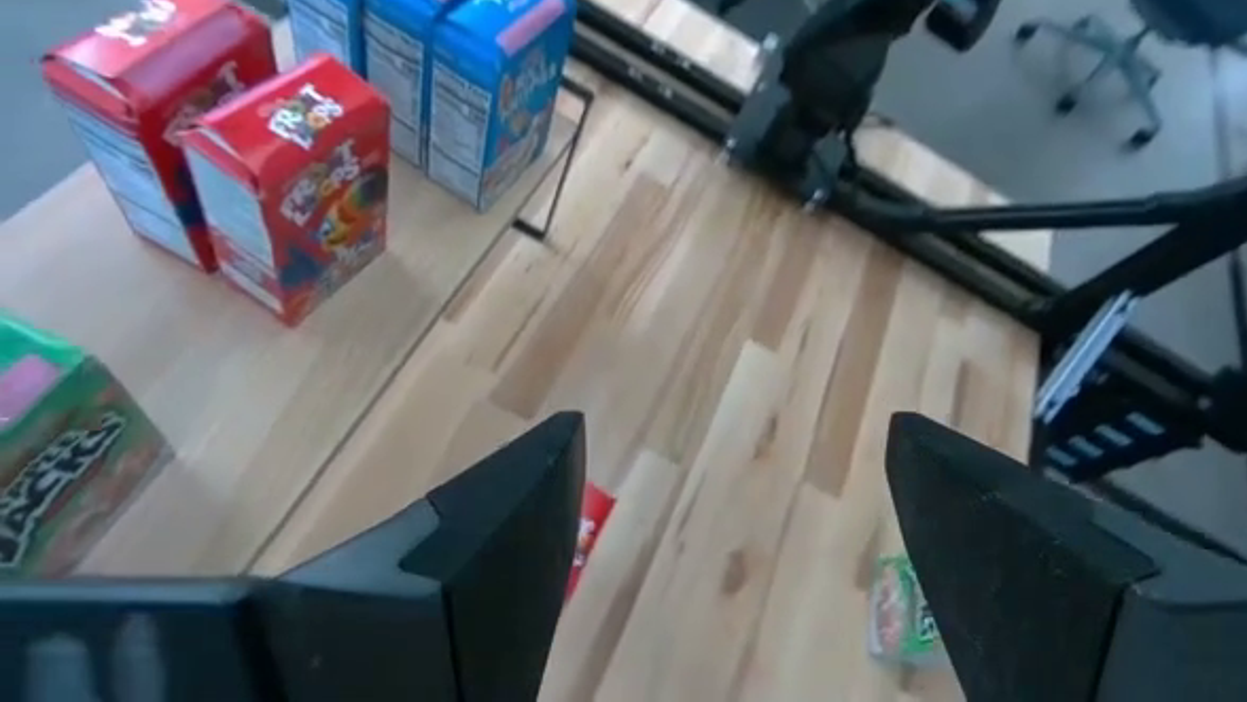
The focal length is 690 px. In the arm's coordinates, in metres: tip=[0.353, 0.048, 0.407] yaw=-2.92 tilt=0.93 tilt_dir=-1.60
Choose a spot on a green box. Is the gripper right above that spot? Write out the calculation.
Green box: at (51, 459)
Where the gripper would land: (498, 664)
Error right in the image ≈ -0.179 m
Error up in the image ≈ 0.039 m
Image right, in the arm's axes = (cos(yaw), sin(yaw)) = (cos(-2.92), sin(-2.92)) = (-0.976, -0.220)
Image up, in the arm's axes = (-sin(yaw), cos(yaw)) = (0.220, -0.976)
Move = error right × image right + error up × image up = -0.179 × (-0.976, -0.220) + 0.039 × (0.220, -0.976) = (0.183, 0.001) m
New position = tip + move = (0.353, 0.048) + (0.183, 0.001) = (0.536, 0.049) m
Length of the move = √(0.183² + 0.001²) = 0.183 m
Lined up (within 0.02 m)? 0.183 ≥ 0.02, so no
